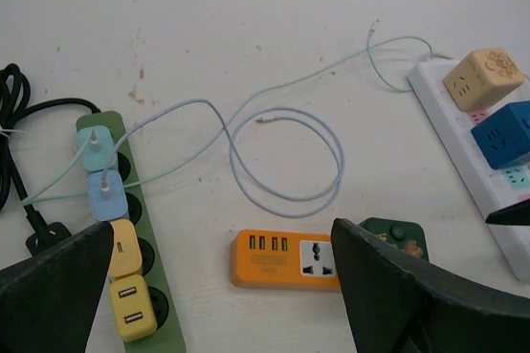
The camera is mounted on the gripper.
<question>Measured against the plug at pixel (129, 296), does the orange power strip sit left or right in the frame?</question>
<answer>right</answer>
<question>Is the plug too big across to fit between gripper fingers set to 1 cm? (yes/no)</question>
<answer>Yes.</answer>
